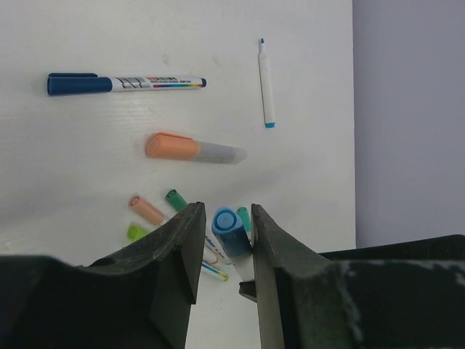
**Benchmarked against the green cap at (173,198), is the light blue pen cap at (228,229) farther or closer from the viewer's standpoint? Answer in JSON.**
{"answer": "closer"}

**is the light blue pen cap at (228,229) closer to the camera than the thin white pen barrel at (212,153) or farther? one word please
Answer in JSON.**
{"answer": "closer"}

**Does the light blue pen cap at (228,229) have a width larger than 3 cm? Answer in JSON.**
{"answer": false}

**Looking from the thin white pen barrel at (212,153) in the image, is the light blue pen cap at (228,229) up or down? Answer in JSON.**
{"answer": "down"}

